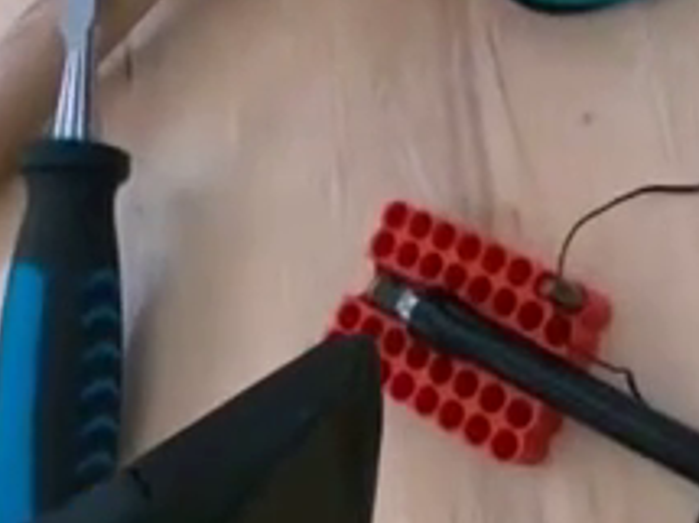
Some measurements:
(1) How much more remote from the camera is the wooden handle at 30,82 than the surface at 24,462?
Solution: About 5.8 cm
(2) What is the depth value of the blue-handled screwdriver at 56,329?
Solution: About 31.2 cm
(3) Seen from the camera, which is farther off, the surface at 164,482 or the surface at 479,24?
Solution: The surface at 479,24
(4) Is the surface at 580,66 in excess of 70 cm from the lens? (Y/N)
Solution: N
